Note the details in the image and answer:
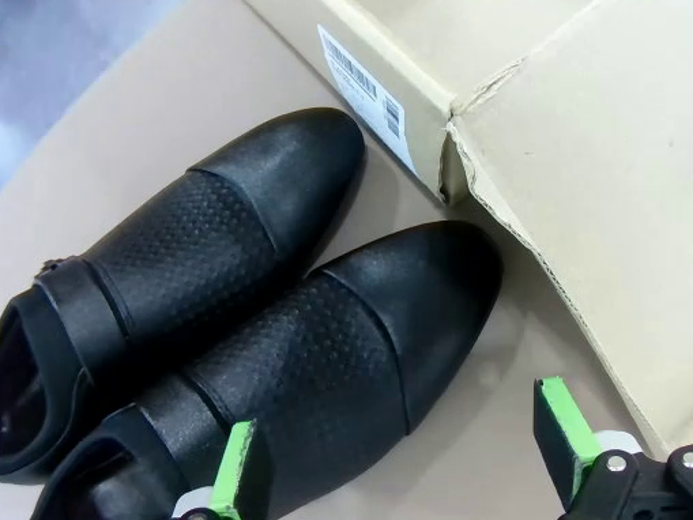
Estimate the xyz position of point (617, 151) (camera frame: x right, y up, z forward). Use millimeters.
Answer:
(88, 36, 142)

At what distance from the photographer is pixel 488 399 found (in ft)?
0.76

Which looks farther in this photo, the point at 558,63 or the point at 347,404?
the point at 347,404

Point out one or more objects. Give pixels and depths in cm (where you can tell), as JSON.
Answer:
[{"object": "white barcode label", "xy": [364, 97]}, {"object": "shoes", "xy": [267, 328], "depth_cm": 20.9}]

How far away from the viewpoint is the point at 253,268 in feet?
0.72

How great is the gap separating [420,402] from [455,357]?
0.086ft

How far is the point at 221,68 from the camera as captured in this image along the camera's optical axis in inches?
11.23

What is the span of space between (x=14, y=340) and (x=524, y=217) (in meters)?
0.21

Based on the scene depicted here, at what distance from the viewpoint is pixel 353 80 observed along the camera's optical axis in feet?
0.63

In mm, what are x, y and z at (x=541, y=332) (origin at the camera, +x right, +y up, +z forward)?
(97, -36, 231)

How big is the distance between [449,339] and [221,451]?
0.11m

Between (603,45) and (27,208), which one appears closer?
(603,45)

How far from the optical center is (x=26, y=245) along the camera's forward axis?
0.980 feet

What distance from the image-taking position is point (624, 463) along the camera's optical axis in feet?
0.27

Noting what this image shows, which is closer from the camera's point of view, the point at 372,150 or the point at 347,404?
the point at 347,404

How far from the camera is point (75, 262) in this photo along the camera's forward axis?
0.20m

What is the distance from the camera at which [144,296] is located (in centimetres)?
19.8

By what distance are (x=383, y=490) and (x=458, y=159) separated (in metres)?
0.17
